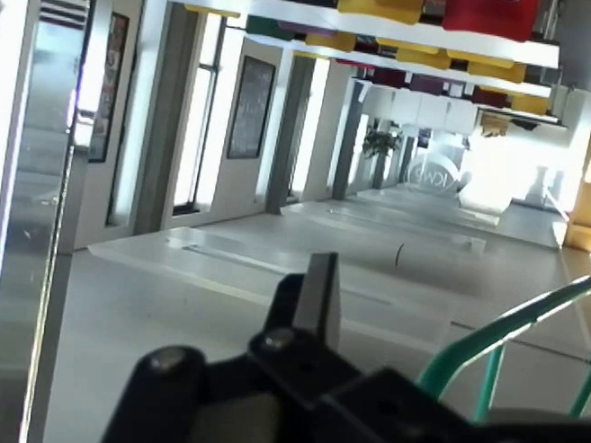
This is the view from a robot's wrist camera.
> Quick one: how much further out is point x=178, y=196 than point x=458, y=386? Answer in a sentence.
Seen from the camera, point x=178, y=196 lies further off than point x=458, y=386 by about 2.5m.
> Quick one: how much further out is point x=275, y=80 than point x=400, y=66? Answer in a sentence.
Seen from the camera, point x=275, y=80 lies further off than point x=400, y=66 by about 2.1m.
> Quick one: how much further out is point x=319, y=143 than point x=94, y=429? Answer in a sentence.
Seen from the camera, point x=319, y=143 lies further off than point x=94, y=429 by about 4.6m.
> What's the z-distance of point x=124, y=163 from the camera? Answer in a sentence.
Point x=124, y=163 appears at a camera distance of 5.7m.
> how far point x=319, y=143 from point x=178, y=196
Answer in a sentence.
distance from point x=319, y=143 to point x=178, y=196 is roughly 2.0m
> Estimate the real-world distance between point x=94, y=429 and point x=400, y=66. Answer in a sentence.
distance from point x=94, y=429 to point x=400, y=66 is roughly 3.7m
